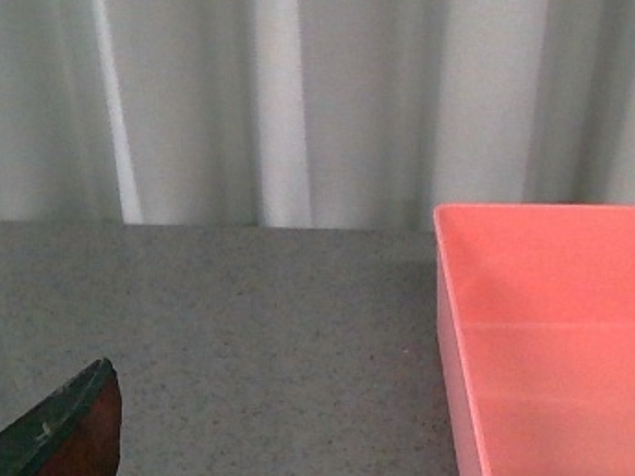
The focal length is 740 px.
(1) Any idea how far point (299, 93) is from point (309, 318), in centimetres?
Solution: 19.3 cm
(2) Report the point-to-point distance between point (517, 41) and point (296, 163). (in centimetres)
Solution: 22.0 cm
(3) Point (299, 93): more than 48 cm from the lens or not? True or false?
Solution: true
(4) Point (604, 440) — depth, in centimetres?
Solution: 46.3 cm
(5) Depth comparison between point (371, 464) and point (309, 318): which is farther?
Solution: point (309, 318)
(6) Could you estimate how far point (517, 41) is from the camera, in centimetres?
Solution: 59.8 cm
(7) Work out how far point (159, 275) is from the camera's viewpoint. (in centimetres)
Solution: 64.2 cm
